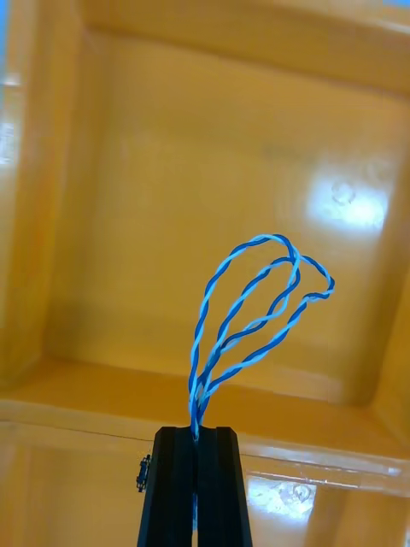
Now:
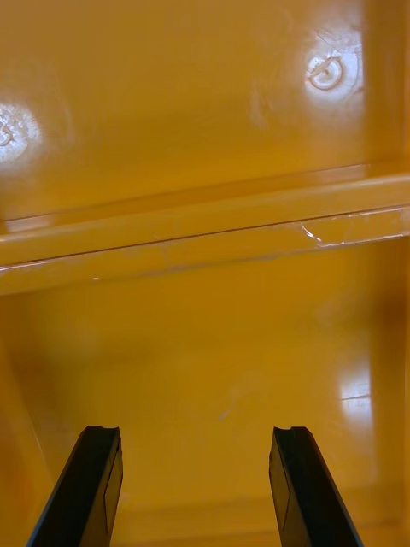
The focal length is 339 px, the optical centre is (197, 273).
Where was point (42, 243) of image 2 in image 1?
[128, 426]
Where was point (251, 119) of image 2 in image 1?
[281, 354]
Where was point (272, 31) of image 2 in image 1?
[313, 309]
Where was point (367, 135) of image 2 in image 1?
[351, 387]
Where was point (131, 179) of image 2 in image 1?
[186, 365]
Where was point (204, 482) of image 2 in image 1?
out of view
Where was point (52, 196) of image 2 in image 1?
[124, 357]
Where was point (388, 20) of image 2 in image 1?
[381, 327]
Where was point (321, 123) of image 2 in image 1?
[325, 371]
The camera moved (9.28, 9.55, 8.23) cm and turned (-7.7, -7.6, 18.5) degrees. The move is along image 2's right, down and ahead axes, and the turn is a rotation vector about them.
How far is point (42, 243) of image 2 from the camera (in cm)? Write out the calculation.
In image 1: (128, 426)
Lens distortion: small
Without the rotation = (128, 426) rotated by (7.7, 7.6, -18.5) degrees = (217, 380)
Parallax in x = 217 - 42 = 175 px
Pixels from centre = 217 - 197 = 20 px
Depth = (focal length * move right - pixels from centre * move ahead) / parallax = (339 * 9.28 - 20 * 8.23) / 175 = (3145.92 - 164.6) / 175 = 2981.32 / 175 = 17.0 cm
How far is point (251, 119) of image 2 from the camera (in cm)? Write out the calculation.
In image 1: (281, 354)
Lens distortion: small
Without the rotation = (281, 354) rotated by (7.7, 7.6, -18.5) degrees = (343, 272)
Parallax in y = 272 - 119 = 153 px
Pixels from centre = 272 - 273 = -1 px
Depth = (focal length * move down - pixels from centre * move ahead) / parallax = (339 * 9.55 - (-1) * 8.23) / 153 = (3237.45 - (-8.23)) / 153 = 3245.68 / 153 = 21.2 cm
